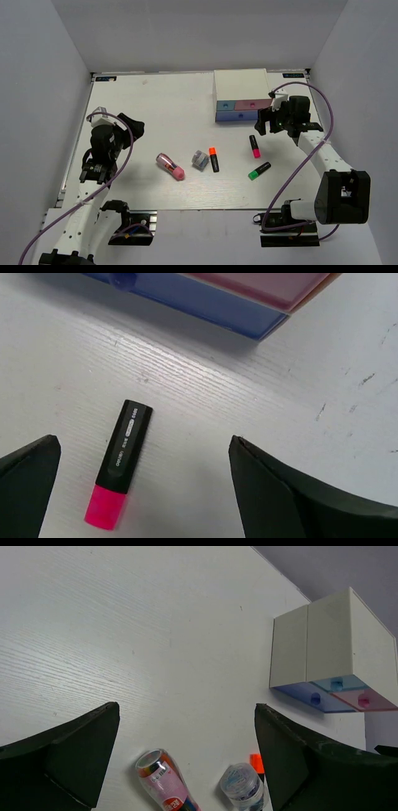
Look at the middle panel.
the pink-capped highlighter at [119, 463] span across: 27 millimetres
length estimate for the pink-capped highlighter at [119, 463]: 105 millimetres
